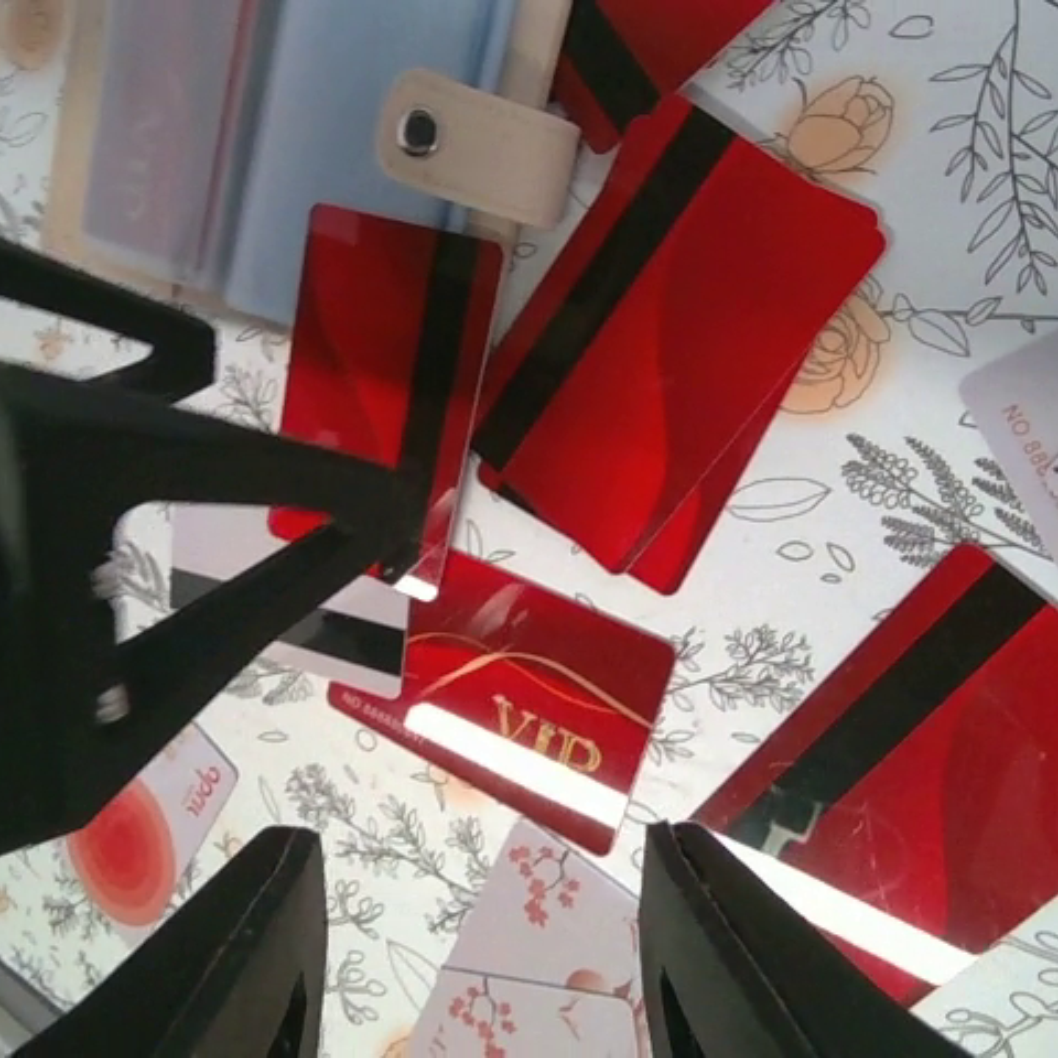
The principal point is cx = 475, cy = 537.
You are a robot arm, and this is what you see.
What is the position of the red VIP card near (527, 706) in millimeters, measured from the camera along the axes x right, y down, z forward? (12, 39, 222)
